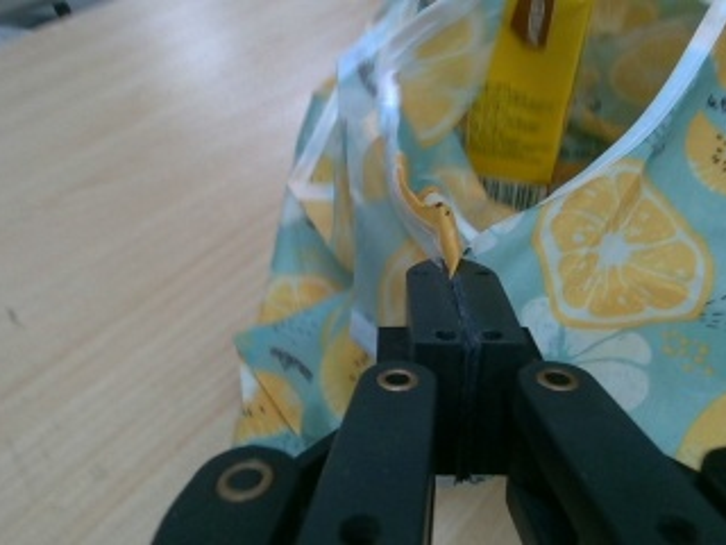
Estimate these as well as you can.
Let me check the distance from the spot at pixel (69, 101) to the spot at pixel (91, 321). Use millimetres. Format: JSON

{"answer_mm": 209}

What is the Euclidean distance between the spot at pixel (166, 393) and the spot at pixel (561, 398), in millimetres? Format: JSON

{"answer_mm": 181}

Order the spot at pixel (166, 393) and the spot at pixel (615, 407) by distance to the camera: which is closest? Format: JSON

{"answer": "spot at pixel (615, 407)"}

Measure the straight-line distance from the spot at pixel (615, 407) to the spot at pixel (277, 46). Use millimetres. Format: JSON

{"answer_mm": 381}

the depth at the spot at pixel (91, 321), in millimetres? Format: JSON

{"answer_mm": 236}

